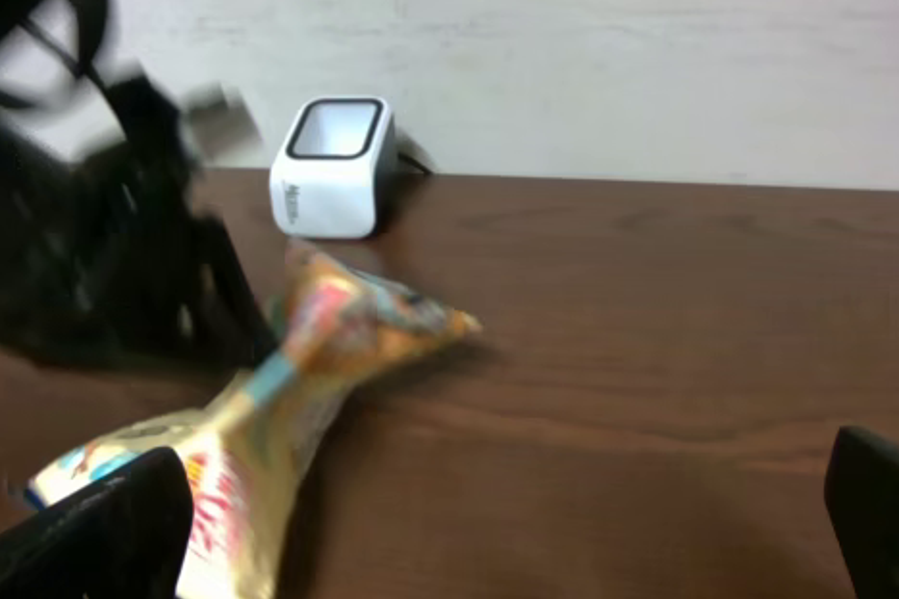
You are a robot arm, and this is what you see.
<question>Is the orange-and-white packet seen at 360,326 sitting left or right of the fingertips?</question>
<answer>Left.</answer>
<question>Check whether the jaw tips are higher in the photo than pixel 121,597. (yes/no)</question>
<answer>Yes.</answer>
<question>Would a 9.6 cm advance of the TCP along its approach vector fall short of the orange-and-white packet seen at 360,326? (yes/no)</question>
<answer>Yes.</answer>
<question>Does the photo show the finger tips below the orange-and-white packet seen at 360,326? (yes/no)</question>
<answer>Yes.</answer>
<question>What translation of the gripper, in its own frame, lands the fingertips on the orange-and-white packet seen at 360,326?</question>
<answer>6.8 cm to the left, 8.4 cm down, 19.9 cm forward.</answer>
